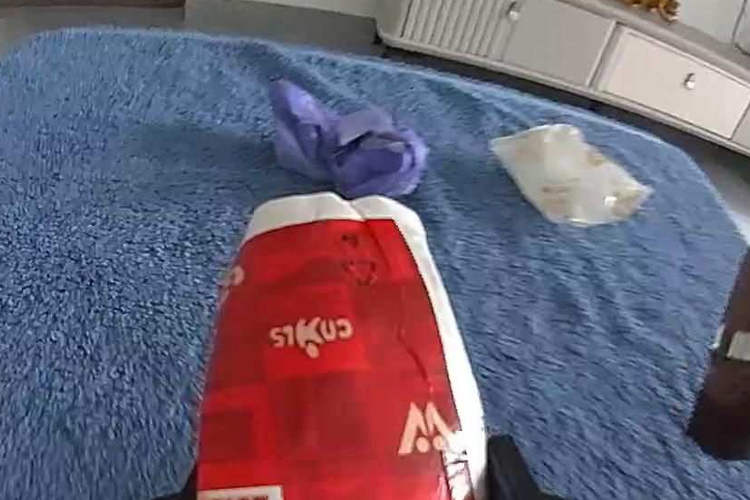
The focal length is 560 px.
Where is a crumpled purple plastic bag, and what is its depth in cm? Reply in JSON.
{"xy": [348, 145], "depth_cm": 27.2}
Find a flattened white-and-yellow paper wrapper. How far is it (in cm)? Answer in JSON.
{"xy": [570, 172], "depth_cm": 31.0}
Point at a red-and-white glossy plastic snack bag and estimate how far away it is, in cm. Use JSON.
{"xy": [344, 490], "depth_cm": 8.4}
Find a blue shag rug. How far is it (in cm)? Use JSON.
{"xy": [8, 327], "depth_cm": 19.0}
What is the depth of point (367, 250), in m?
0.12
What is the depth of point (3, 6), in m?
1.53
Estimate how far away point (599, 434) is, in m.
0.22
